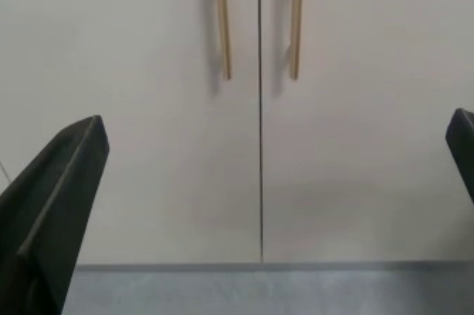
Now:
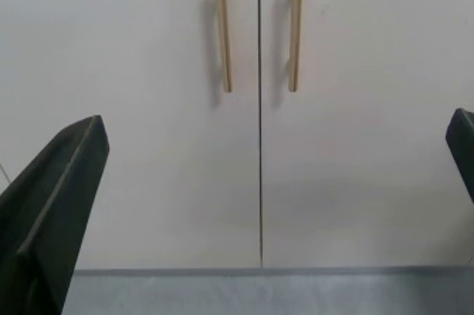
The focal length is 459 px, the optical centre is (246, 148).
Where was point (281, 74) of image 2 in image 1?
[282, 61]
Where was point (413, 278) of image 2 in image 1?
[415, 274]
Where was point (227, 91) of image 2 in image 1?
[227, 79]
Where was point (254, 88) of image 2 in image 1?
[254, 77]
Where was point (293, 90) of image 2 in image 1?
[294, 78]
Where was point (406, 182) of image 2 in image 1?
[409, 174]
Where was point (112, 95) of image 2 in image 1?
[110, 84]
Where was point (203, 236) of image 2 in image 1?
[203, 230]
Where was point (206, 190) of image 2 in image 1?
[206, 183]
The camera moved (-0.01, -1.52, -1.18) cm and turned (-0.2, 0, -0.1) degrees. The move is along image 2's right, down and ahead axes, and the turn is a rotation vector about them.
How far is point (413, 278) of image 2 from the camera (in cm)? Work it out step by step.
In image 1: (415, 274)
Lens distortion: small
Without the rotation = (415, 274) rotated by (0.2, 0, 0.1) degrees = (415, 273)
Disparity in y = 273 - 278 = -5 px, too small to triangulate
Depth by eye ≈ 95.8 cm
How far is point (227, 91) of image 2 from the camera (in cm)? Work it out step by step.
In image 1: (227, 79)
Lens distortion: small
Without the rotation = (227, 79) rotated by (0.2, 0, 0.1) degrees = (227, 77)
Disparity in y = 77 - 91 = -14 px
Pixels from centre = 77 - 148 = -71 px
Depth = (focal length × move down - pixels from centre × move ahead) / disparity = (459 × (-1.52) - (-71) × (-1.18)) / (-14) = (-697.68 - 83.78) / (-14) = -781.46 / (-14) = 55.8 cm
